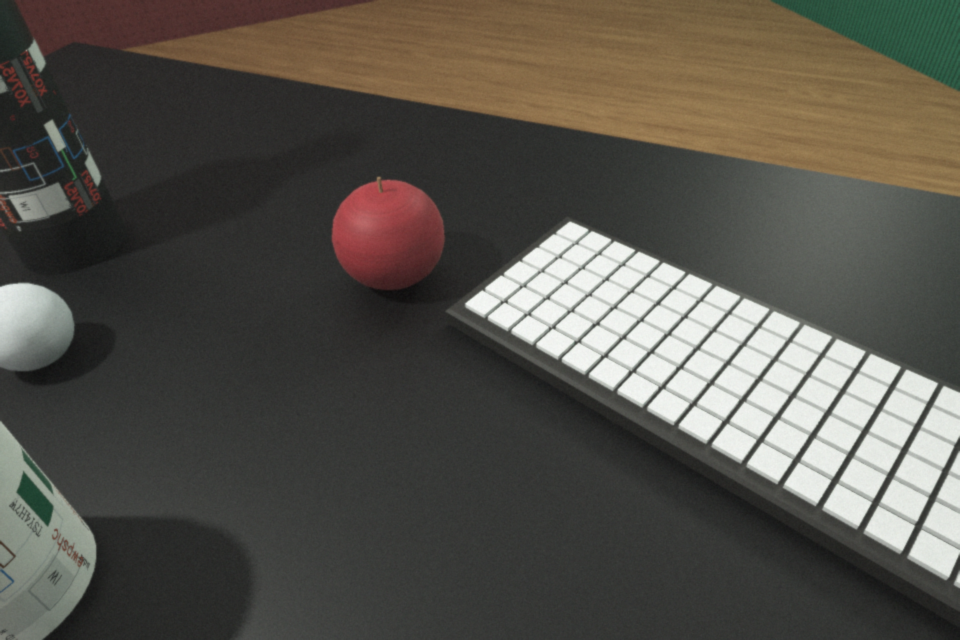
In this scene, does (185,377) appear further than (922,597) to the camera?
Yes

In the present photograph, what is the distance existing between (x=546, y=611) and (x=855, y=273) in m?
0.316

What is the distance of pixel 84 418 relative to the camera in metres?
0.416

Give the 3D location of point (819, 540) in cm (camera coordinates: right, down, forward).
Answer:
(15.9, 10.4, 33.1)

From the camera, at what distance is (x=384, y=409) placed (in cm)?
40.9

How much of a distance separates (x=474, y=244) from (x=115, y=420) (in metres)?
0.261

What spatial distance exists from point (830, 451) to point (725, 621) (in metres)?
0.103

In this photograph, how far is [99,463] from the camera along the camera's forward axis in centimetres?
39.2

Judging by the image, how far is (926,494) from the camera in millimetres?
334

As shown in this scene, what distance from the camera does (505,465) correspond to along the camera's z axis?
1.235ft

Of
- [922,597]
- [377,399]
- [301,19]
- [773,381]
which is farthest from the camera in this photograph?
[301,19]

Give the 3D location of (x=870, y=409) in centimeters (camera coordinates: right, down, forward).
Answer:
(20.5, 4.7, 36.9)

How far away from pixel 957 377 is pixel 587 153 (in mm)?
321

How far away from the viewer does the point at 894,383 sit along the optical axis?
1.263ft

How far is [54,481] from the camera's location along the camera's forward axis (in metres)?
0.384

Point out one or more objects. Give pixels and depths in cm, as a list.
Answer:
- ball (32, 327): 41.7 cm

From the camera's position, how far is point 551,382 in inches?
16.20

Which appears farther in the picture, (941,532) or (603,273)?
(603,273)
